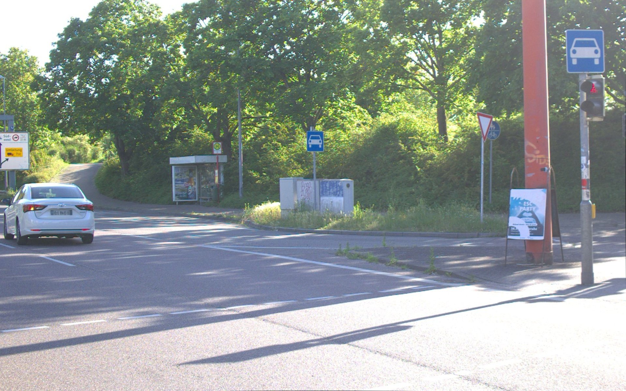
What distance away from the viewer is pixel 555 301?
13.4 m

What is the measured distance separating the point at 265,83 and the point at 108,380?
143 ft

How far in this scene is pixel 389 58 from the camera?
38447 millimetres

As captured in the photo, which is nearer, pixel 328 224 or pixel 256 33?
pixel 328 224

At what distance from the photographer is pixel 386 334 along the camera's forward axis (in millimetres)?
10582

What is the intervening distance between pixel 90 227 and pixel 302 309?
13.6 meters

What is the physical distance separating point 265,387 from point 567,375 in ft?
7.53

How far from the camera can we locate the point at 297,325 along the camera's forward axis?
11.5m

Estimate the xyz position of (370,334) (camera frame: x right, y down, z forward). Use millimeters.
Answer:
(569, 1360, 10664)

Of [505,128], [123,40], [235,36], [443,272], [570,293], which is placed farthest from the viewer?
[123,40]

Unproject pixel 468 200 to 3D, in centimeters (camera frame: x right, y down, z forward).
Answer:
(508, 30, 3598)

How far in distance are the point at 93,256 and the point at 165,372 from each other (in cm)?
1279

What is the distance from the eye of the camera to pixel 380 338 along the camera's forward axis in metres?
10.6

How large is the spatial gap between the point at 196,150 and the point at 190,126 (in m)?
4.81

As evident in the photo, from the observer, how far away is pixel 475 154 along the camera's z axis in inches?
1462

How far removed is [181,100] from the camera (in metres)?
55.0

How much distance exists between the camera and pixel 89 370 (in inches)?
348

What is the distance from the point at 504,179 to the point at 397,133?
7.56 meters

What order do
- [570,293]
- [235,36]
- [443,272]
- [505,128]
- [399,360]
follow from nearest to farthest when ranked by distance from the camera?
[399,360]
[570,293]
[443,272]
[505,128]
[235,36]

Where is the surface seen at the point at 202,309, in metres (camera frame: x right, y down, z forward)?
(-1.23, 1.33, 12.77)

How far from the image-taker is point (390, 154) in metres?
41.5

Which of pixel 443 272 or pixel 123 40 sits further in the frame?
pixel 123 40

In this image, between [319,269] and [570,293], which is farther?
[319,269]
